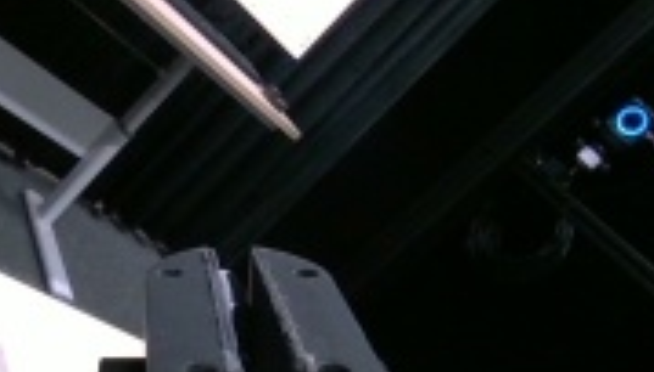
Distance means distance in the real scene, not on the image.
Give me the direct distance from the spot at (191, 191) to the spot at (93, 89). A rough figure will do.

Around 2 ft.

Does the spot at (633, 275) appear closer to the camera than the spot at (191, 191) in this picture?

Yes

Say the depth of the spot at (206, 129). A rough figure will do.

Somewhere near 9 ft.

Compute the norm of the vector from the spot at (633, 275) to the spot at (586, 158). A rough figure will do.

I'd say 1 ft.

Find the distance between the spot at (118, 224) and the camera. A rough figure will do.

Maybe 9 ft.

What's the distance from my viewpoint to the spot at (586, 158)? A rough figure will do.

It's 6 ft away.

